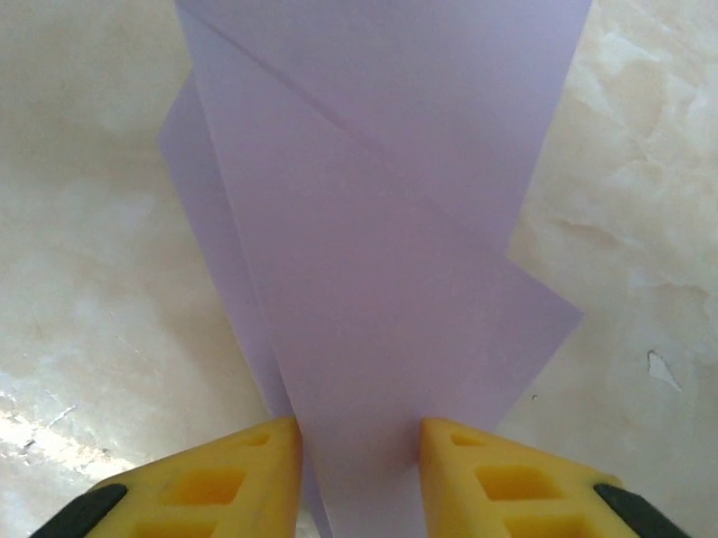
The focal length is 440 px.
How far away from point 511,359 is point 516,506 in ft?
0.235

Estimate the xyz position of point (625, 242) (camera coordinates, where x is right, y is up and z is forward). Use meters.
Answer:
(0.084, 0.010, 0.138)

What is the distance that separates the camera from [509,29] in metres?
0.134

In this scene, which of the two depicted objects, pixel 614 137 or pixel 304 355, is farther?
pixel 614 137

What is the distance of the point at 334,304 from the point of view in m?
0.118

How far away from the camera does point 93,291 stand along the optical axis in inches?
4.23

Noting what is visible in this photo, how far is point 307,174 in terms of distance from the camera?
0.119m

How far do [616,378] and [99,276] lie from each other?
0.149m

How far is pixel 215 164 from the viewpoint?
0.377 feet

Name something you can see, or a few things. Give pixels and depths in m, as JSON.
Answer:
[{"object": "paper", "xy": [381, 224], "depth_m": 0.122}]

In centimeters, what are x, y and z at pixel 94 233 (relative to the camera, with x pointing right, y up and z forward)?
(-6.6, 1.0, 10.9)

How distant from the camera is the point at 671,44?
0.147 m

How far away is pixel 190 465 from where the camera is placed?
70 mm

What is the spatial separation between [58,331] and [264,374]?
0.050m

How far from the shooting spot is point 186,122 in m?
0.115

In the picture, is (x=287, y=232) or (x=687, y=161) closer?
(x=287, y=232)

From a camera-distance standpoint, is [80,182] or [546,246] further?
[546,246]

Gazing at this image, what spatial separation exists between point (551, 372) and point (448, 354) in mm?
33
